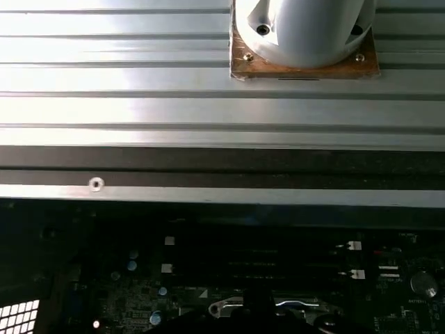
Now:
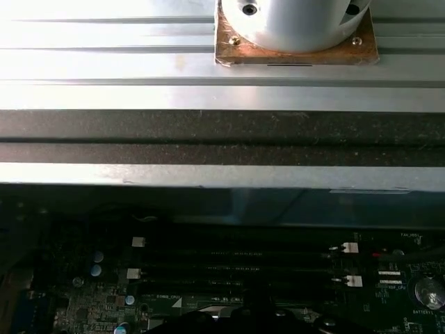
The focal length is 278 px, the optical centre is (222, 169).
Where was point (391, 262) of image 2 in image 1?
[390, 258]
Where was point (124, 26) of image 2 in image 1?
[146, 42]
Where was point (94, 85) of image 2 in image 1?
[119, 97]
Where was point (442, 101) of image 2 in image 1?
[437, 113]
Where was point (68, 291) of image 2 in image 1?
[107, 283]
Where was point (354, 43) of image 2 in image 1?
[357, 59]
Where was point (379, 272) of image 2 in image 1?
[379, 267]
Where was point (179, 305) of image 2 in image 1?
[205, 296]
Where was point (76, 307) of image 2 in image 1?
[115, 298]
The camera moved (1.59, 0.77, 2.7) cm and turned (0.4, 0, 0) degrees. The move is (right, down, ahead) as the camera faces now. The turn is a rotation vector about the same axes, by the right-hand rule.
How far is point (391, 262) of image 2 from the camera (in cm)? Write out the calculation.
In image 1: (390, 258)
Lens distortion: small
Without the rotation = (390, 258) rotated by (-0.4, 0, 0) degrees = (390, 260)
Disparity in y = 260 - 262 = -2 px, too small to triangulate
Estimated depth ≈ 19.2 cm
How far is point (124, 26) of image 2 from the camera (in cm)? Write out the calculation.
In image 1: (146, 42)
Lens distortion: small
Without the rotation = (146, 42) rotated by (-0.4, 0, 0) degrees = (146, 44)
Disparity in x = 146 - 124 = 22 px
Pixels from centre = 146 - 222 = -76 px
Depth = (focal length · move right - pixels from centre · move ahead) / disparity = (278 · 1.59 - (-76) · 2.7) / 22 = (442.02 - (-205.2)) / 22 = 647.22 / 22 = 29.4 cm
